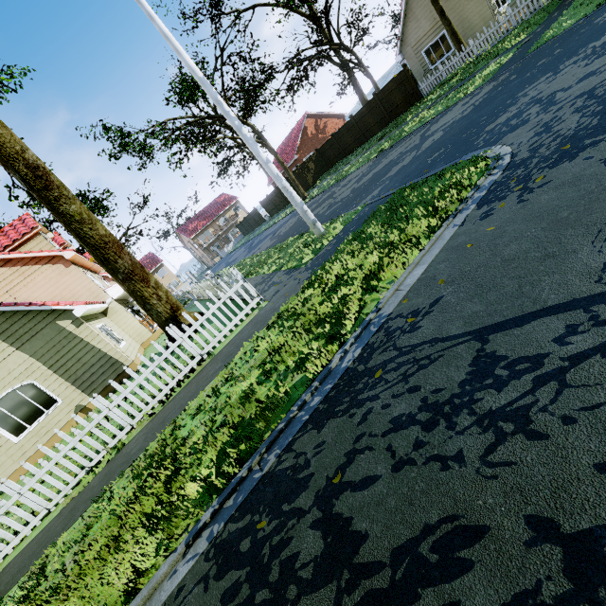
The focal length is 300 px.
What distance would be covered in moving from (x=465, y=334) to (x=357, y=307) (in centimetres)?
176

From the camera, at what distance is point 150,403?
262 inches

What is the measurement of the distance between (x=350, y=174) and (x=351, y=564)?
730 inches

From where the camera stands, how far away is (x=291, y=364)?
4137mm

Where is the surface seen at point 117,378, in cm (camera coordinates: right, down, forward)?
(-785, 319, 1285)

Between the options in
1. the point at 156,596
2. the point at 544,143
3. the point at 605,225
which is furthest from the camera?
the point at 544,143

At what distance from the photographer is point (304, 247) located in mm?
9258

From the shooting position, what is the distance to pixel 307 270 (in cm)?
731

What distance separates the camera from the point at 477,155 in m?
5.48

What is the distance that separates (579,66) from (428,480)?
7.82 meters

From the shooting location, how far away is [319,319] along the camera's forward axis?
14.6 feet

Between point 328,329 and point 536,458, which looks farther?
point 328,329

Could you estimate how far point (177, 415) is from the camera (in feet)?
17.8

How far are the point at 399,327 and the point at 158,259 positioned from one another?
62.5 m

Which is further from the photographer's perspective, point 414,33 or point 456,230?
point 414,33

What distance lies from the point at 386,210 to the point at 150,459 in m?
6.24

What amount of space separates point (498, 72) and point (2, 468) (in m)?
22.9

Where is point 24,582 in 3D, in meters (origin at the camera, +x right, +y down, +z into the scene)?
(-3.90, 3.91, 4.24)

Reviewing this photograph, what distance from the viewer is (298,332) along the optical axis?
4488mm

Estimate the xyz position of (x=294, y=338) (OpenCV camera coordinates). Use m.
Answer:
(-0.13, 0.52, 4.47)

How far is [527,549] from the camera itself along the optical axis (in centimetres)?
131

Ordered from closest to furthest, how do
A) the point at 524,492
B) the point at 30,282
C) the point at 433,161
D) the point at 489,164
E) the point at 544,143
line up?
the point at 524,492 → the point at 544,143 → the point at 489,164 → the point at 433,161 → the point at 30,282
